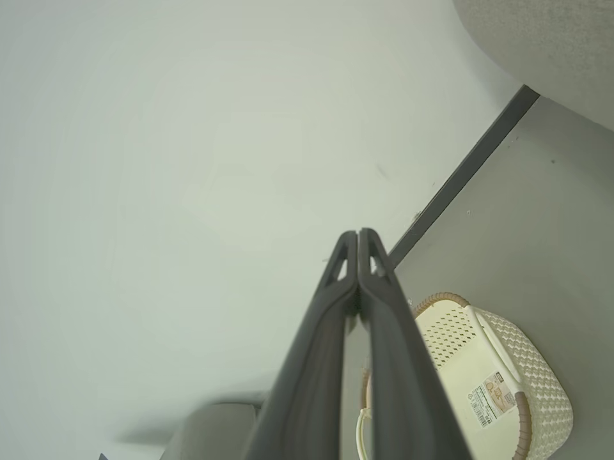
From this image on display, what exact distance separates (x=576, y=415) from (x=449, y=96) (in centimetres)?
49.6

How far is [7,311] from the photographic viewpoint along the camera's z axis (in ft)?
2.41

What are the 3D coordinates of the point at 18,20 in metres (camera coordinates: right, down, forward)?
(-0.344, -0.250, 0.388)

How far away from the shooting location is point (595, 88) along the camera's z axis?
8.95 inches

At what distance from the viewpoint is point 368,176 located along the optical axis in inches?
24.02

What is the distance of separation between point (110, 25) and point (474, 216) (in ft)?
2.09

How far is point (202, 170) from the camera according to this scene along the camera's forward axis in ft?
1.87

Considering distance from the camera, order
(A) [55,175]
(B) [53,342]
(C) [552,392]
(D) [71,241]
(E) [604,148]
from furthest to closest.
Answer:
1. (B) [53,342]
2. (D) [71,241]
3. (A) [55,175]
4. (E) [604,148]
5. (C) [552,392]

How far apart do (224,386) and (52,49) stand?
3.302ft

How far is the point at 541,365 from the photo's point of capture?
0.36 metres

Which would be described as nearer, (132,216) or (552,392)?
(552,392)

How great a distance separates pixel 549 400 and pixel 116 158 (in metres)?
0.68

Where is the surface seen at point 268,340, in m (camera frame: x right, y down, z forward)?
(-0.115, 0.336, 0.985)

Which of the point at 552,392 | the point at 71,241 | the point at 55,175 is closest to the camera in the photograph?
the point at 552,392

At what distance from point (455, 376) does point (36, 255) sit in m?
0.80

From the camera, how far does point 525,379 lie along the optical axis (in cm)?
31.2

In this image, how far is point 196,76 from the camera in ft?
1.51

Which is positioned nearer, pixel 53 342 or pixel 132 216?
pixel 132 216

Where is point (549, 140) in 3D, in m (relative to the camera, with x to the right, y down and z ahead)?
(0.400, -0.148, 0.478)

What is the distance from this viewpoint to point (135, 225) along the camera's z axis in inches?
25.00

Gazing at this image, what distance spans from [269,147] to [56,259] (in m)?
0.48

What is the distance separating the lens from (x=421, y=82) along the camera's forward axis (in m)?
0.49
